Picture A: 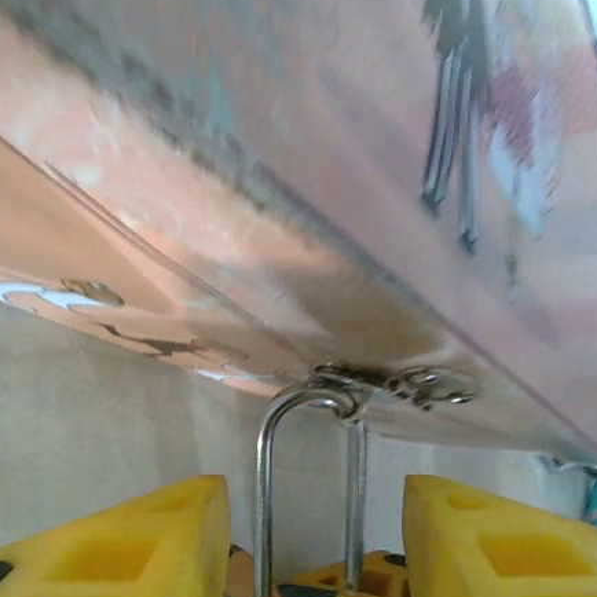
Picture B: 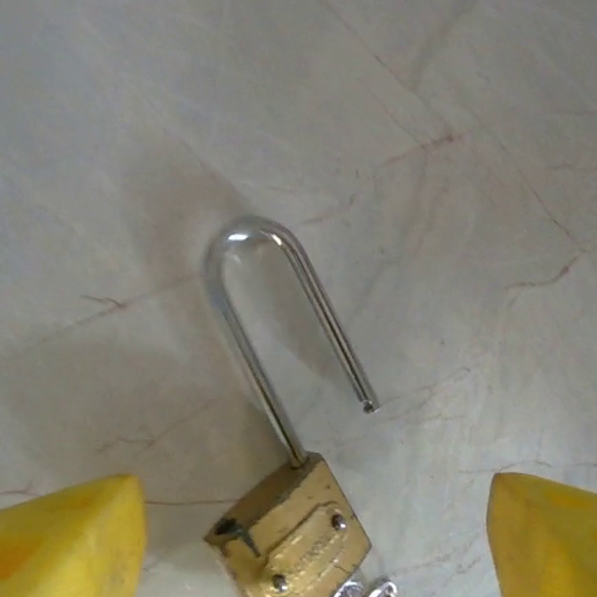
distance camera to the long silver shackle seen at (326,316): 129 millimeters
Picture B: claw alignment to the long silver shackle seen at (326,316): 3 millimeters to the right, 12 millimeters up
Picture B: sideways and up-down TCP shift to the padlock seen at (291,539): 5 millimeters to the left, 20 millimeters down
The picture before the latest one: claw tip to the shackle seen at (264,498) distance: 35 millimeters
